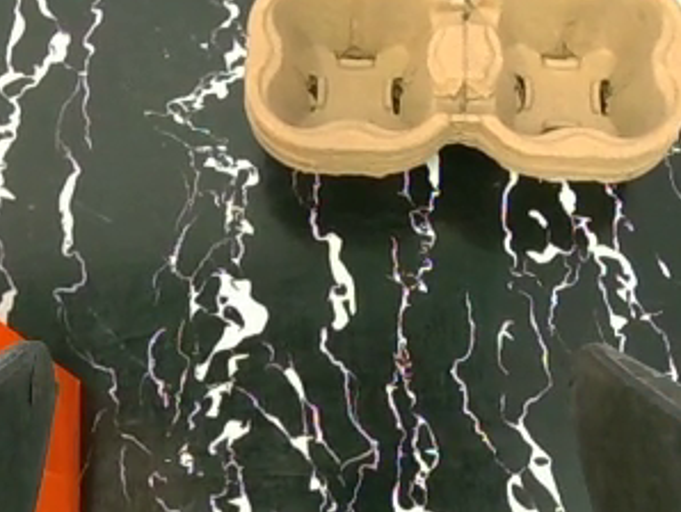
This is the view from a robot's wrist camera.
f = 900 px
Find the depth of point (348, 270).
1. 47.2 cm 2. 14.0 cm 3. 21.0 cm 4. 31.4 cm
1.
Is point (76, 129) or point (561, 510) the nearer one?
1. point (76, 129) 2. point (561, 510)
2.
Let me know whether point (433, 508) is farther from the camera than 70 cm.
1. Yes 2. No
2.
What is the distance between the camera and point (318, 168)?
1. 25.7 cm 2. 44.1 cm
2.
